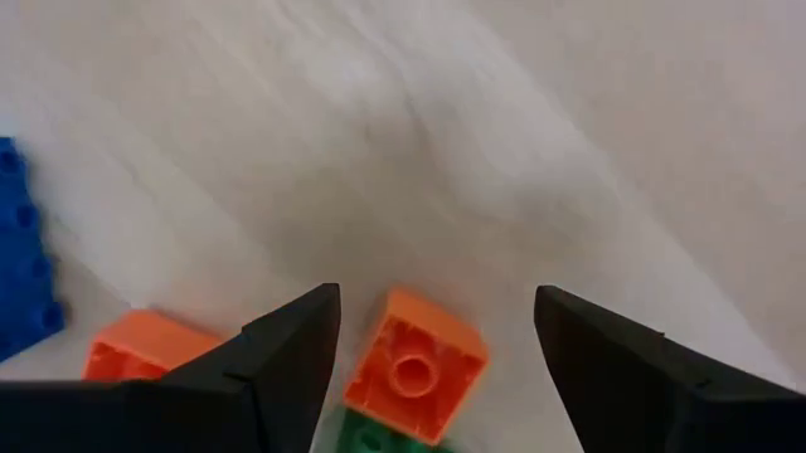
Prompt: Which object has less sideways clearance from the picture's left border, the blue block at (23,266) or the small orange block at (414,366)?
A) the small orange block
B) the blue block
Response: B

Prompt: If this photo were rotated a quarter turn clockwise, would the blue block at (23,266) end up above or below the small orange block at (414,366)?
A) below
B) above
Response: B

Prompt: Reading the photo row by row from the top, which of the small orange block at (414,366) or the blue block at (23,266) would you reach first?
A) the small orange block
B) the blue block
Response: B

